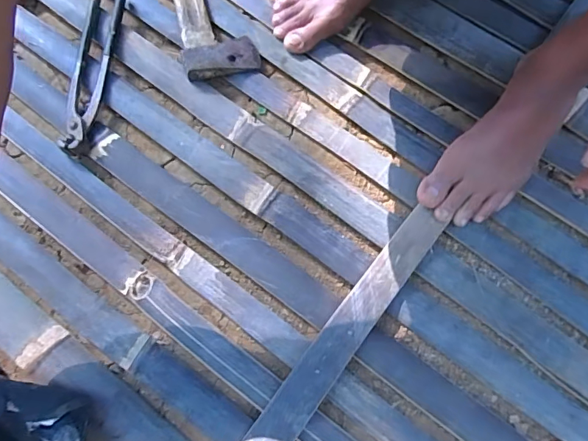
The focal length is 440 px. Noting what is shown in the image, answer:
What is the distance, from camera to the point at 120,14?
0.525 m

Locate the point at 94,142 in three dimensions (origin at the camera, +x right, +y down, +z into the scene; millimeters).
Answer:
(-224, -87, 484)

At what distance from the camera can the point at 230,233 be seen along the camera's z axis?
47.3 cm

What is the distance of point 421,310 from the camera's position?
1.466 feet

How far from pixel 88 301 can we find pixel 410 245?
0.334 metres

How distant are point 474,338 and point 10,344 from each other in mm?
458

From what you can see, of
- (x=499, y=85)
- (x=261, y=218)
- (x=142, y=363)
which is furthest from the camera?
(x=499, y=85)

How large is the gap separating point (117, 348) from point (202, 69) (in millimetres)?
314

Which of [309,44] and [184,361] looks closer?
[184,361]

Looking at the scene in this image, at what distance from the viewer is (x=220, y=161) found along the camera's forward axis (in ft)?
1.582

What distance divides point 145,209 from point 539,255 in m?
0.429

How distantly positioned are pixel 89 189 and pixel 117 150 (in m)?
0.054

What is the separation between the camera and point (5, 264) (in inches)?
18.05

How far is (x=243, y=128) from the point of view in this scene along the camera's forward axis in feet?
1.633

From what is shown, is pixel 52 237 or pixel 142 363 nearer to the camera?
pixel 142 363

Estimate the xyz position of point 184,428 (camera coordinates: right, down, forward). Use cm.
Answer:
(-10.6, 20.0, 42.2)

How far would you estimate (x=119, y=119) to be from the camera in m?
0.511

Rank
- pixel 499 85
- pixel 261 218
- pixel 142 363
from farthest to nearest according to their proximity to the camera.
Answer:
pixel 499 85 → pixel 261 218 → pixel 142 363

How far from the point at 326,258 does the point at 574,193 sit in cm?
28.7

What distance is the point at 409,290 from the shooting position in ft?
1.488

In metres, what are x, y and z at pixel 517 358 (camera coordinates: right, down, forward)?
(0.222, 0.137, 0.446)

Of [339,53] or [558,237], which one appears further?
[339,53]

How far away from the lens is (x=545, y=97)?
417 mm
